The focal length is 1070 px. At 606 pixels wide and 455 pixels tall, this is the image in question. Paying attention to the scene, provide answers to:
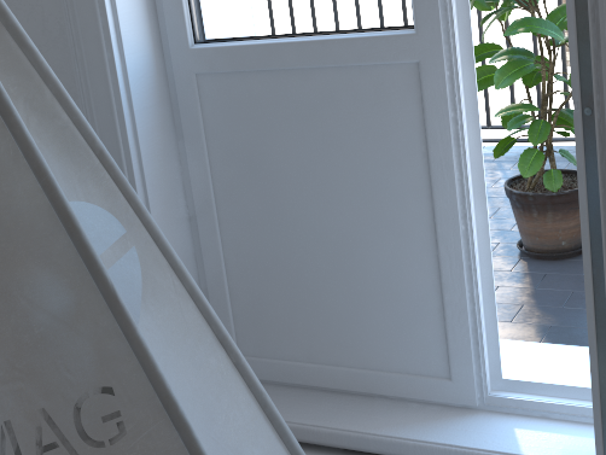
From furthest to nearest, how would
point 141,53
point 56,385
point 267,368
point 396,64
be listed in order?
1. point 267,368
2. point 141,53
3. point 396,64
4. point 56,385

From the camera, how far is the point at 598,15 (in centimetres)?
130

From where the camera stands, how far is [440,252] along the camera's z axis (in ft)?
6.94

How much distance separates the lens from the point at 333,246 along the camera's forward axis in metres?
2.23

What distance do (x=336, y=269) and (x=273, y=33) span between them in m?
0.51

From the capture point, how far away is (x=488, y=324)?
217cm

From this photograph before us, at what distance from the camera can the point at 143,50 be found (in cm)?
219

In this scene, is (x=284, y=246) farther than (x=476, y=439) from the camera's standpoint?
Yes

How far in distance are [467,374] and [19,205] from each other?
1058 mm

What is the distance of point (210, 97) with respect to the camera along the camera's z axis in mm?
2243

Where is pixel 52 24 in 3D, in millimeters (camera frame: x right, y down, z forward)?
(-528, -427, 2209)

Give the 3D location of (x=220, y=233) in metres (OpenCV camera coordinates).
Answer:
(-0.18, 0.01, 2.35)

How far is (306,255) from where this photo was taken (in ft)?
7.43

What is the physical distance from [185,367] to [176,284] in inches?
5.4

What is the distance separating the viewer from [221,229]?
234 cm

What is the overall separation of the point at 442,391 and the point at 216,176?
647 mm

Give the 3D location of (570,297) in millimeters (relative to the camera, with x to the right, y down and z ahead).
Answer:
(668, 174, 2761)

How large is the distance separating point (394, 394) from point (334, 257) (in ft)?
1.02

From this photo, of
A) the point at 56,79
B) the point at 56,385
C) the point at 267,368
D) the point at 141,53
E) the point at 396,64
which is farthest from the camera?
the point at 267,368

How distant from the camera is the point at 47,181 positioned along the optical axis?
1.46 m

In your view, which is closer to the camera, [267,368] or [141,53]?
[141,53]

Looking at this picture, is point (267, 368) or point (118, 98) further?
point (267, 368)

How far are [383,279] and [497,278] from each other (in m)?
0.82
